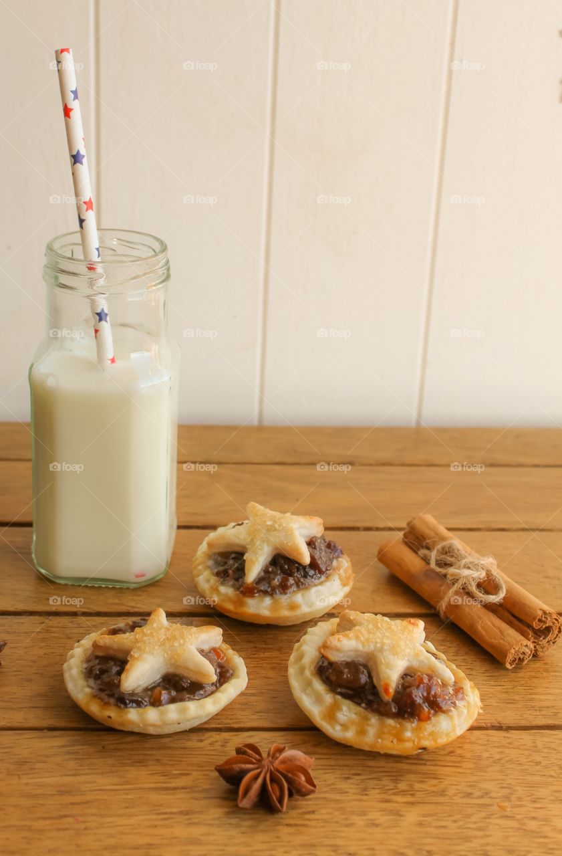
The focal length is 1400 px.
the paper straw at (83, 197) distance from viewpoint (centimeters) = 52.4
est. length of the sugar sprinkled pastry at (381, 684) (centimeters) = 6.9
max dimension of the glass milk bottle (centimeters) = 14.1
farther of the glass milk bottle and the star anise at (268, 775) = glass milk bottle
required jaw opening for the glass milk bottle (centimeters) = 5.7
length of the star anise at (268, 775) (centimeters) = 3.2
